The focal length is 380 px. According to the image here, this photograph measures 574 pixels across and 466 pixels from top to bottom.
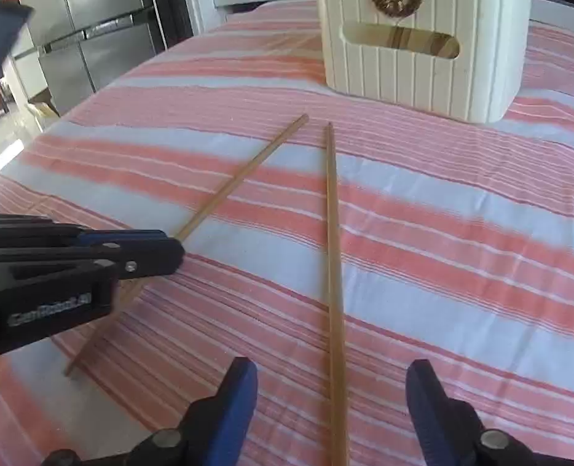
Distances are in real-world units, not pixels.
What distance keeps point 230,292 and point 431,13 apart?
21.9cm

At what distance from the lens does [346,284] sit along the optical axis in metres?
0.164

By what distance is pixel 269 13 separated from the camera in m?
0.637

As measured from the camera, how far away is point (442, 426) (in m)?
0.075

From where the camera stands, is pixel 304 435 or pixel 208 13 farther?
pixel 208 13

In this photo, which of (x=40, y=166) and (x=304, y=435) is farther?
(x=40, y=166)

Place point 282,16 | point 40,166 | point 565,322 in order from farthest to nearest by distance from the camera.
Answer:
point 282,16 → point 40,166 → point 565,322

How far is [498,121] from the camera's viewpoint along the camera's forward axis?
0.807 ft

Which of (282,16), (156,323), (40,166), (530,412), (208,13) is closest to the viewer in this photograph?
(530,412)

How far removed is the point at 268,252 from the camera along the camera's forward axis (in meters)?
0.185

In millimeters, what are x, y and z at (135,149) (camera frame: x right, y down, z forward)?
(-130, -72, 299)

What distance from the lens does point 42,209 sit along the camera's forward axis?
26.4 centimetres

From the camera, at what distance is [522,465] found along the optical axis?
0.182ft

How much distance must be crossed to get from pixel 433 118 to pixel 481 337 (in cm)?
18.0

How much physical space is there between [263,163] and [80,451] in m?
0.196

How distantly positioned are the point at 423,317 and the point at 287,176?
0.122 meters

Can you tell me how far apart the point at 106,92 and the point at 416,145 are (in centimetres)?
42.3

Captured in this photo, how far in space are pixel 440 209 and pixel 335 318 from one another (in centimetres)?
8.8

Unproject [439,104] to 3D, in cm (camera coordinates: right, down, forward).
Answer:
(11.1, -9.9, 25.6)

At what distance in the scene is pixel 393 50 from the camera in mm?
252

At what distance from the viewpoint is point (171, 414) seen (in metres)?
0.130

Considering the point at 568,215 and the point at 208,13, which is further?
the point at 208,13

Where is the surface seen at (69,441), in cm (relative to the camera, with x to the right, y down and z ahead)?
(-9.7, 8.5, 12.4)
